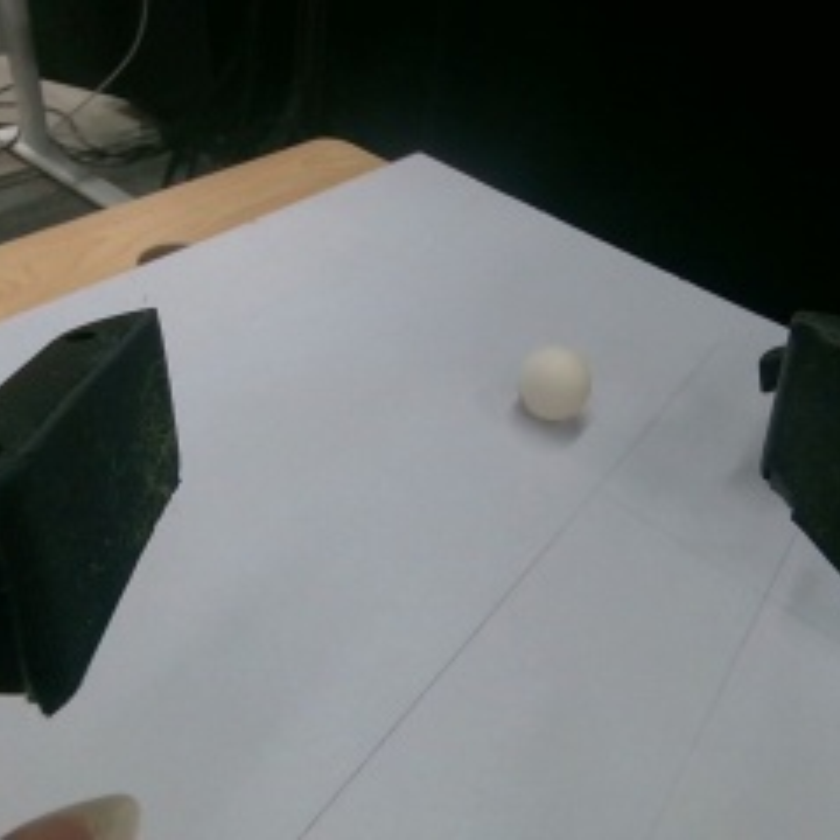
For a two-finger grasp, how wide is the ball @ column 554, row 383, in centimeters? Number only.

3.7

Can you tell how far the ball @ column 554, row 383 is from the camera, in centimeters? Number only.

39.5

